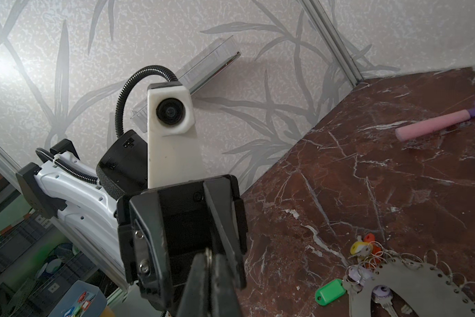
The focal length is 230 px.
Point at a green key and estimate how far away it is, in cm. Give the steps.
Location: (332, 290)
Endpoints: (316, 301), (341, 285)
Size in the image = √((341 − 316)² + (301 − 285)²) = 30 px
True size ≈ 4.4 cm
Distance = focal length × true size ÷ size in the image = 230 × 4.4 ÷ 30 = 33.7 cm
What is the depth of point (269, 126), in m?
0.811
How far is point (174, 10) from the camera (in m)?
0.719
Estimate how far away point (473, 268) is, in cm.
26.4
